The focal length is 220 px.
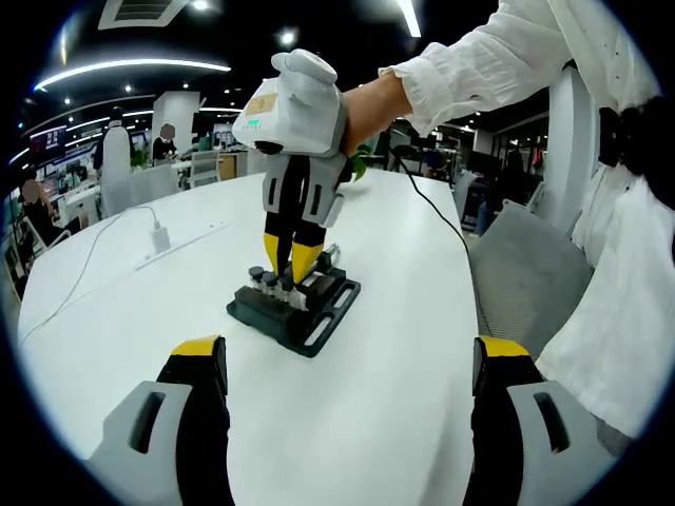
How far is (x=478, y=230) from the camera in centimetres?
258.6

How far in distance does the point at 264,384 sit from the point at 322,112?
9.40 inches

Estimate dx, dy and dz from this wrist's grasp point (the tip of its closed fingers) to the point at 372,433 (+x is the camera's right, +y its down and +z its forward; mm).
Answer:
(20, 102, 25)

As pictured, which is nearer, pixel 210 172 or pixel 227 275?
pixel 227 275

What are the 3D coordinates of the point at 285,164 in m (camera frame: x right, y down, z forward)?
(-0.056, -0.076, 0.192)

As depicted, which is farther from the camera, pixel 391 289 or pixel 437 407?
pixel 391 289

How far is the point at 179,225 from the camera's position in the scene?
1.649 ft

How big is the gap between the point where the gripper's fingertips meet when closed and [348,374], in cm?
11.1

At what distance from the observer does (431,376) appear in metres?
0.197

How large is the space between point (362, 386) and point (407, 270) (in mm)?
252

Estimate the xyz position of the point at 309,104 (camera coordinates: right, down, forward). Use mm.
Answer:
(-24, -92, 123)

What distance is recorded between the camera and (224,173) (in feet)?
13.531

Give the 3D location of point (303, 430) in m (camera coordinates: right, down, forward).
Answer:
(-0.036, 0.156, 0.139)

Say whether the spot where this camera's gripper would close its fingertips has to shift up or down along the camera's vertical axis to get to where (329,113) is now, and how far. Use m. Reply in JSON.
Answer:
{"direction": "up", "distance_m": 0.153}

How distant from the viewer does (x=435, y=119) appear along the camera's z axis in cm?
19.6

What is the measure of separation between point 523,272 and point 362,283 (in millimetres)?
276

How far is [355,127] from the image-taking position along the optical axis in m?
0.176

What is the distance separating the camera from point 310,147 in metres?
0.148

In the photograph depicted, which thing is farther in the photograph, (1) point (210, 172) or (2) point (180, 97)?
(2) point (180, 97)

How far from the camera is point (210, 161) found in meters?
2.666

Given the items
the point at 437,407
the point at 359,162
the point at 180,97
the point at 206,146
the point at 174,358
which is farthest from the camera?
the point at 180,97

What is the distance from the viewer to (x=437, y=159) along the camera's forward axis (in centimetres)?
407.1

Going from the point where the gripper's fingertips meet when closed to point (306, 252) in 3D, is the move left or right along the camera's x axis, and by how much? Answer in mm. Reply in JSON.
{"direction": "left", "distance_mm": 39}

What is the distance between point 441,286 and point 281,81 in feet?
1.202

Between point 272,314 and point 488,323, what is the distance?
0.304 meters

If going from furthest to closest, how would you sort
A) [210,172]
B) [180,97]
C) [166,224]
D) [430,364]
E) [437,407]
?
[180,97], [210,172], [166,224], [430,364], [437,407]

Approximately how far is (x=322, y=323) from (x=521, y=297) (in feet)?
0.973
